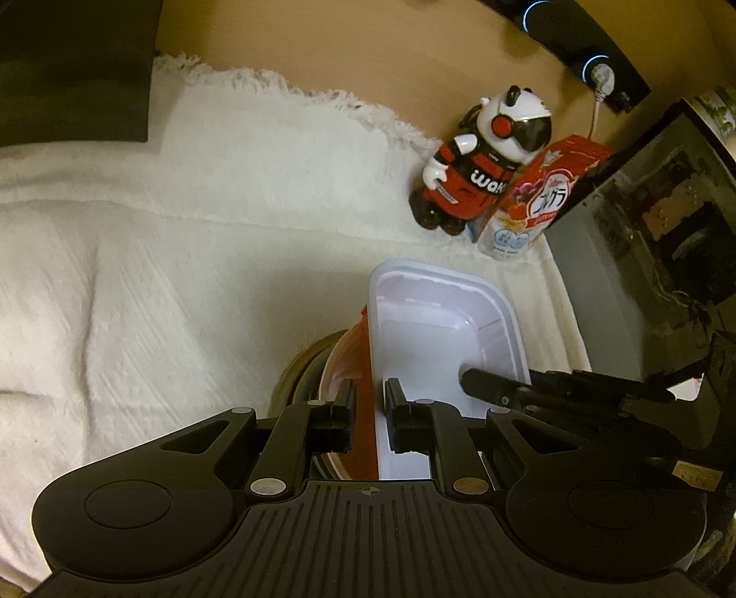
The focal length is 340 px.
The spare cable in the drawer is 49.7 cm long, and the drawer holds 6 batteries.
1. Looking at this photo, what's the depth of the point at <425, 441>?
around 4.0 inches
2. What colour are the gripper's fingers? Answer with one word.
Black
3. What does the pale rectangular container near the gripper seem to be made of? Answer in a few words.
Plastic
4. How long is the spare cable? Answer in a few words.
49.7 cm
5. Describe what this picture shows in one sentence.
A black gripper is at a pale rectangular container above some stacked round dishes on a cream cloth, with a panda figurine and a red food pouch nearby.
